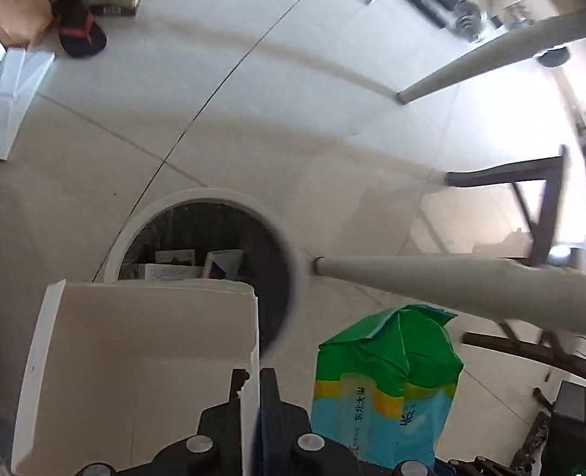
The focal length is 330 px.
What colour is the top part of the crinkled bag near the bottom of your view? The top part of the bag is green.
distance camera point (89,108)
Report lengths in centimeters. 55.4
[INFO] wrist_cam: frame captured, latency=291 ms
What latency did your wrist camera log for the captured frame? The logged latency was 291 ms.
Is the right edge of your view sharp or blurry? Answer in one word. Blurry.
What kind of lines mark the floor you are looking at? The floor is marked with thin, dark, straight lines where the tiles meet.
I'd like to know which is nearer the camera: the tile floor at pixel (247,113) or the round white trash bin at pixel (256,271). round white trash bin
